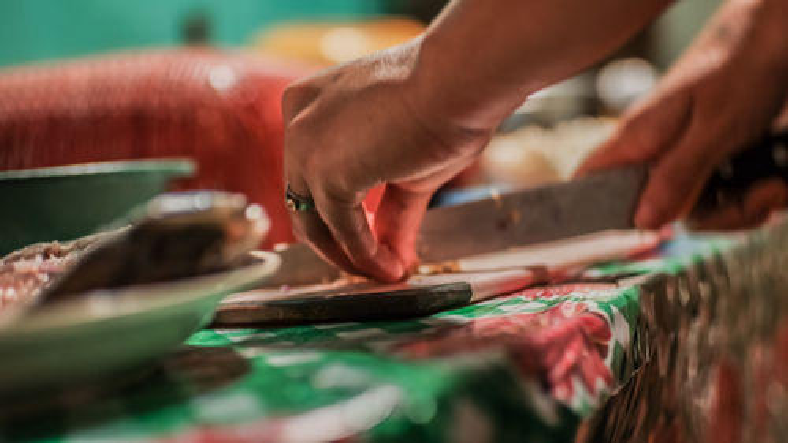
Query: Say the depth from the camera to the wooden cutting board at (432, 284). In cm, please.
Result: About 51.0 centimeters.
